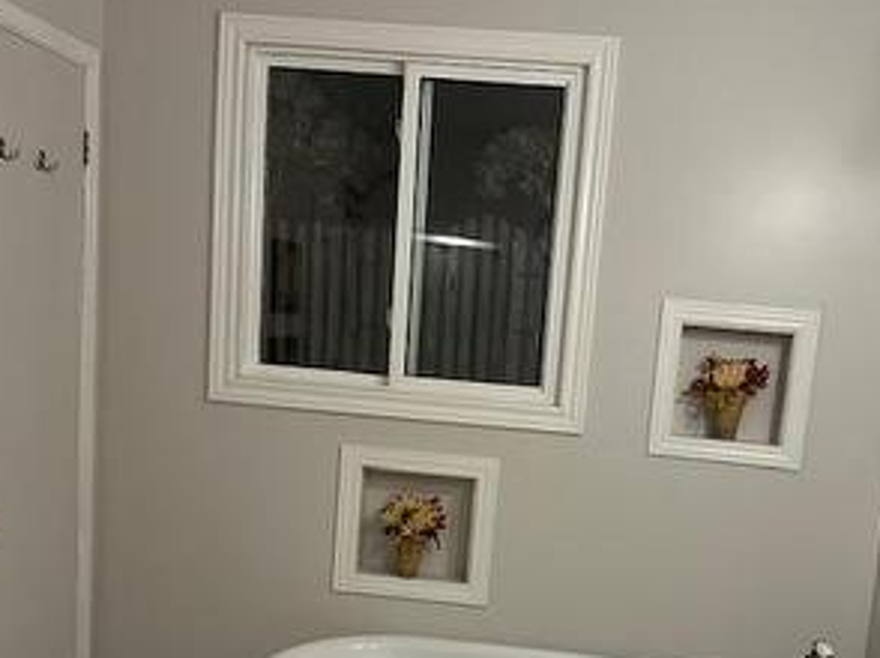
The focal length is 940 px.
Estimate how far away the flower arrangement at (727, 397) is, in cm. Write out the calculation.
Edge pixels: (755, 357), (707, 436)
Physical size ≈ 25.6 cm
Apparent size = √((755 − 707)² + (436 − 357)²) = 92 px
Distance from the camera = focal length × physical size / apparent size = 940 × 25.6 / 92 = 261.6 cm
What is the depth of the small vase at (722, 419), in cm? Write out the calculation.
Edge pixels: (725, 393), (725, 440)
Physical size ≈ 13.2 cm
Apparent size = 440 − 393 = 47 px
Distance from the camera = focal length × physical size / apparent size = 940 × 13.2 / 47 = 264.0 cm
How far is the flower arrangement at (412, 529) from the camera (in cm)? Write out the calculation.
Edge pixels: (411, 490), (411, 579)
Physical size ≈ 25.5 cm
Apparent size = 579 − 490 = 89 px
Distance from the camera = focal length × physical size / apparent size = 940 × 25.5 / 89 = 269.3 cm
